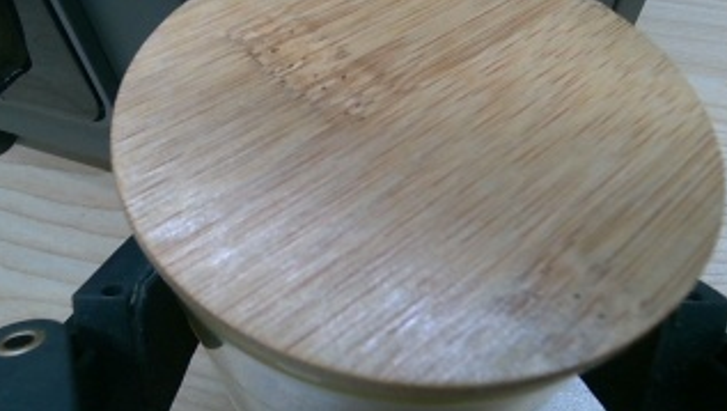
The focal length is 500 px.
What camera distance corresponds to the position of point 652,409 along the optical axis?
73mm

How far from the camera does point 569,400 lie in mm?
132

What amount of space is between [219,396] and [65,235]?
83 millimetres

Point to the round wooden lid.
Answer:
(487, 97)

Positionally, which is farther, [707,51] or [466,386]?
[707,51]

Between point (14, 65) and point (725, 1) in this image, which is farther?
point (725, 1)

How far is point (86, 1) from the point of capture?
10.5 centimetres

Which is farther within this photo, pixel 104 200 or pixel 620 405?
pixel 104 200

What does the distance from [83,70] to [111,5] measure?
21 mm

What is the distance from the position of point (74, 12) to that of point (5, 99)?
63mm

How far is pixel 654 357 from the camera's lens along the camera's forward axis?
2.78 inches

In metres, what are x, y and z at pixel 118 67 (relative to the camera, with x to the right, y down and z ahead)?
(-0.061, -0.034, 0.119)

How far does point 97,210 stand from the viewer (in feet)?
0.564

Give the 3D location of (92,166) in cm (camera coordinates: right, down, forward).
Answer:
(-10.4, -1.5, 18.4)

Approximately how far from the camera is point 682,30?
0.219 meters

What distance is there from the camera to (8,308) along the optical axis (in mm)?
150

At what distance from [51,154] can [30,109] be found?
0.162ft

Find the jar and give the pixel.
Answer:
(418, 189)

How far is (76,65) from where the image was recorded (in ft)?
0.373
